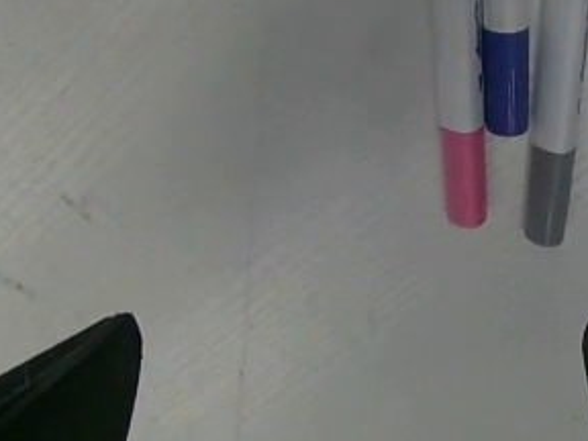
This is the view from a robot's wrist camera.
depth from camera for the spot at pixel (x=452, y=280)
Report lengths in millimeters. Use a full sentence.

In this image, the depth of the spot at pixel (x=452, y=280) is roughly 256 mm.

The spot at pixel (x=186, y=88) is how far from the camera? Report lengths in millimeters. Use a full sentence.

The camera is separated from the spot at pixel (x=186, y=88) by 239 mm.

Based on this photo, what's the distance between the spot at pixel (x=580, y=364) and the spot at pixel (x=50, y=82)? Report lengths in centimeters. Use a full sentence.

The distance from the spot at pixel (x=580, y=364) to the spot at pixel (x=50, y=82) is 19.1 cm.

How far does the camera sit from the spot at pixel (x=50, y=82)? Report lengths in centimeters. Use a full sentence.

The spot at pixel (x=50, y=82) is at a depth of 24.1 cm.

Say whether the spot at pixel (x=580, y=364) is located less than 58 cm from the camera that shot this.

yep

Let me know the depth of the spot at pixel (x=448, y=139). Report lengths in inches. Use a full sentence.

Seen from the camera, the spot at pixel (x=448, y=139) lies at a depth of 9.3 in.

